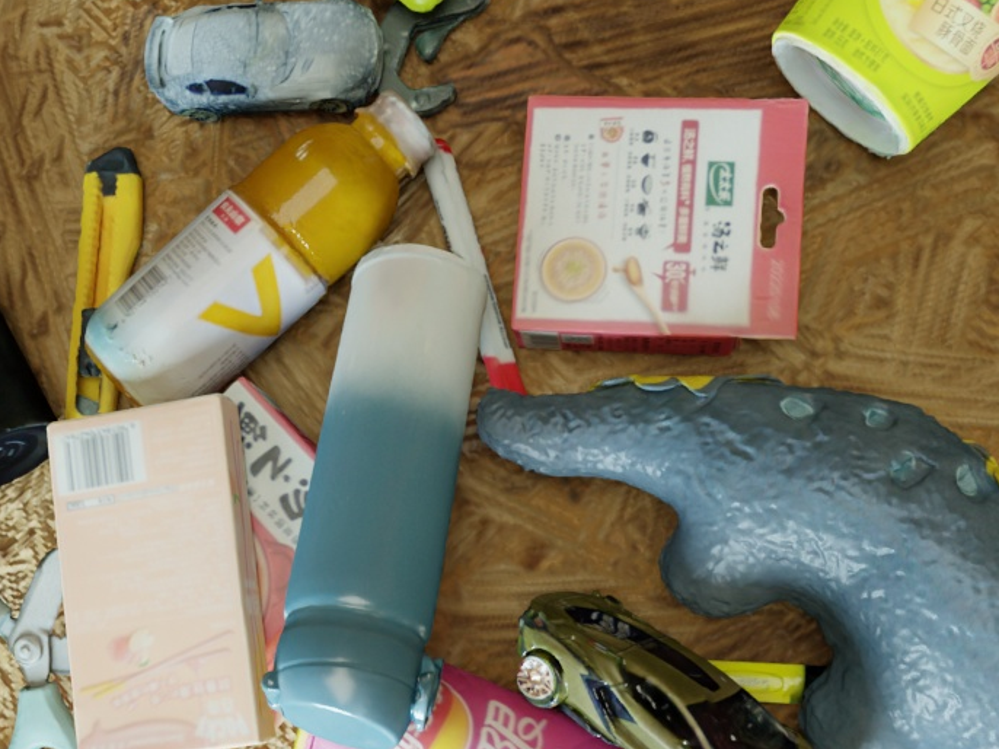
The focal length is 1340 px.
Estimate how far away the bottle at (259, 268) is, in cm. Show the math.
Opposite edges: (119, 388), (418, 115)
Actual size parallel to the image plane ≈ 19.3 cm
Size in the image = √((418 − 119)² + (388 − 115)²) = 405 px
Distance from the camera = focal length × actual size / size in the image = 1340 × 19.3 / 405 = 63.9 cm
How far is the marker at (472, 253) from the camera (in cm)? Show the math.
Opposite edges: (437, 139), (516, 392)
Actual size parallel to the image plane ≈ 12.8 cm
Size in the image = √((516 − 437)² + (392 − 139)²) = 265 px
Distance from the camera = focal length × actual size / size in the image = 1340 × 12.8 / 265 = 64.7 cm
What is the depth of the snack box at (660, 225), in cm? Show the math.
Opposite edges: (518, 225), (802, 225)
Actual size parallel to the image plane ≈ 13.2 cm
Size in the image = 802 − 518 = 284 px
Distance from the camera = focal length × actual size / size in the image = 1340 × 13.2 / 284 = 62.3 cm
